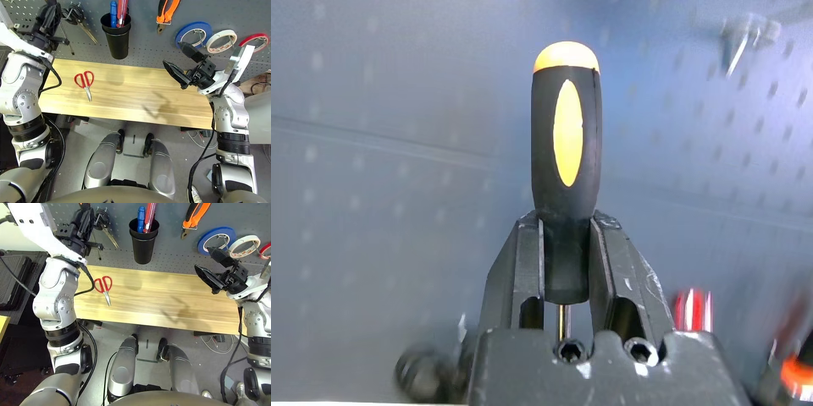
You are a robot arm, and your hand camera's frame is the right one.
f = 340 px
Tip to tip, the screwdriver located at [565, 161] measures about 3 inches.
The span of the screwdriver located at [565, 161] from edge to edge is 1 inch.
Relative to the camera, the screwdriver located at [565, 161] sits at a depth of 4 inches.
